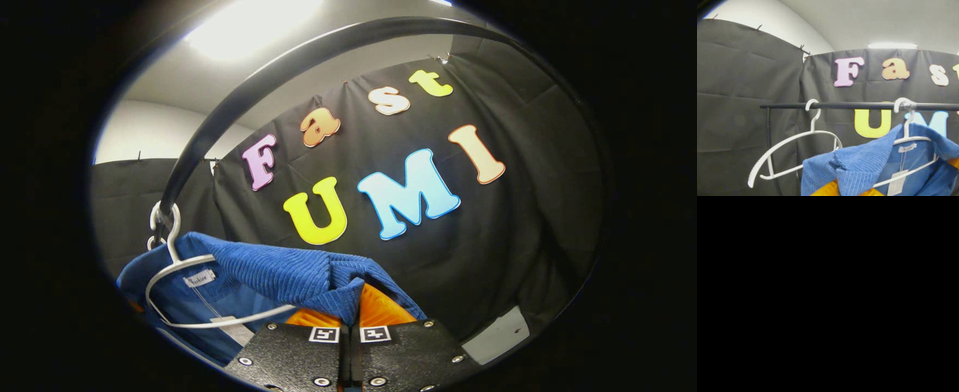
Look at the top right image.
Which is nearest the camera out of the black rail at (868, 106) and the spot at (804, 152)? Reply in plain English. Comparing how far the black rail at (868, 106) and the spot at (804, 152) are from the camera, the nearer is the black rail at (868, 106).
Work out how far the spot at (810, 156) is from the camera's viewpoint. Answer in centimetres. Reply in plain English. The z-distance from the camera to the spot at (810, 156) is 94 centimetres.
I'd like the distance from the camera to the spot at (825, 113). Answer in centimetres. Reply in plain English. Measured from the camera, the spot at (825, 113) is 104 centimetres away.
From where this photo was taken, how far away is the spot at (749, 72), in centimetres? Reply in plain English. Relative to the camera, the spot at (749, 72) sits at a depth of 84 centimetres.
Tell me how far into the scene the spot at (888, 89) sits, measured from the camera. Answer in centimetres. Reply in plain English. The spot at (888, 89) is at a depth of 92 centimetres.
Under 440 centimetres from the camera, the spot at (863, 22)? yep
